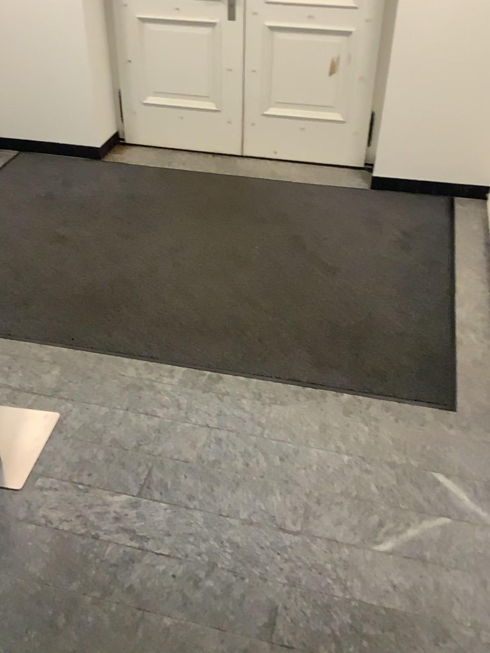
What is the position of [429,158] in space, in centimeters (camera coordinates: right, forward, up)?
(114, 436, 104)

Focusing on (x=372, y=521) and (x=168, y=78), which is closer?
(x=372, y=521)

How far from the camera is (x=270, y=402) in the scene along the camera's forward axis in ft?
9.85

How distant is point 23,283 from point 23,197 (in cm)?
98

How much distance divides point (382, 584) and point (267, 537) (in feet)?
1.33

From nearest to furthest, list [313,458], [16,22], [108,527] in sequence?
[108,527]
[313,458]
[16,22]

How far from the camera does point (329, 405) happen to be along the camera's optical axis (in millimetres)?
2988

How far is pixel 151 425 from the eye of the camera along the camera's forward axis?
289cm

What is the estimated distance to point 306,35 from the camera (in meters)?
4.36

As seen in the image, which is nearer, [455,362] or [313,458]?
[313,458]

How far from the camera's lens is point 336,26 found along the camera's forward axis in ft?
14.0

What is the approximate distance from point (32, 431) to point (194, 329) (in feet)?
3.03

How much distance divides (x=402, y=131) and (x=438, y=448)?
2270 millimetres

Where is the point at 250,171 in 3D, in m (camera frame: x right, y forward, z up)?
(0.04, 4.85, 1.08)

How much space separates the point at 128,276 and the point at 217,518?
5.37ft

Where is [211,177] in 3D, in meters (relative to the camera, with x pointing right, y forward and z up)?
(-0.23, 4.74, 1.01)

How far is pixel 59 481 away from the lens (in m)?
2.64

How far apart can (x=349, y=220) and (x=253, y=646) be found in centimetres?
275

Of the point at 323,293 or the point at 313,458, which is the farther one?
the point at 323,293

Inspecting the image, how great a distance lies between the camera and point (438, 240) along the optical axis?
4.12m

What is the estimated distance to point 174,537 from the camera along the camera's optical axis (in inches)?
95.8

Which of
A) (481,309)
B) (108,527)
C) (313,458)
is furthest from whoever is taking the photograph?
(481,309)

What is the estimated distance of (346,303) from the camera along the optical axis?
11.7 feet
